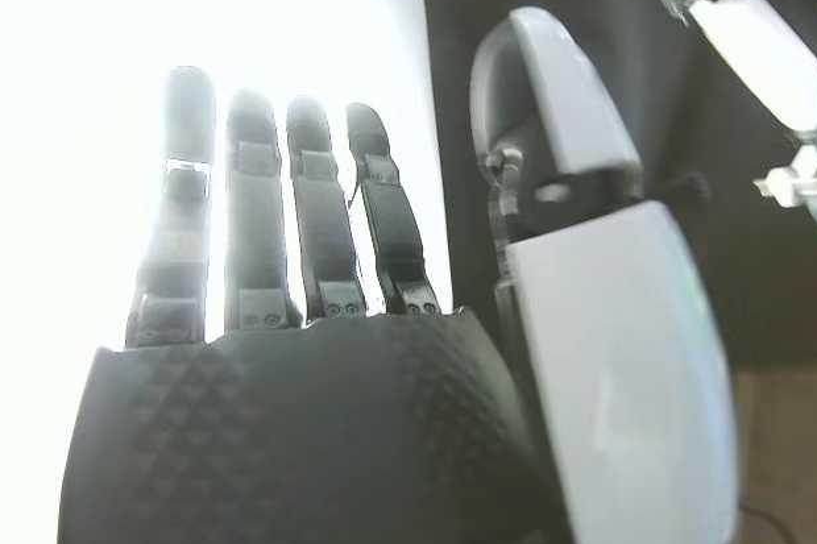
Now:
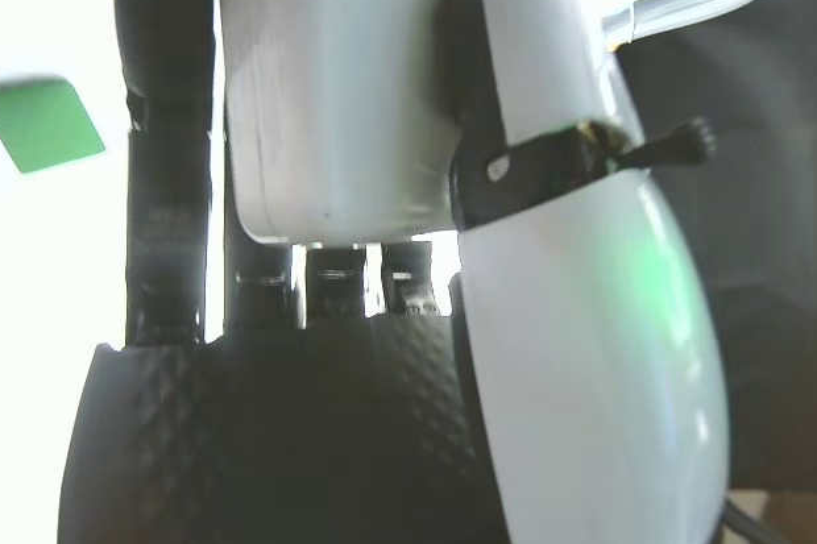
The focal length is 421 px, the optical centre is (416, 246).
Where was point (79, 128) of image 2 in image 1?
out of view
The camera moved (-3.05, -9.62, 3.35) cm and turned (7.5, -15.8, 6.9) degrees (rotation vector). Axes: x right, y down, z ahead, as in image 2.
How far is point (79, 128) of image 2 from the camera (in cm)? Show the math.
Same point in image 1: out of view, so can't triangulate
Estimated depth ~ 16.0 cm
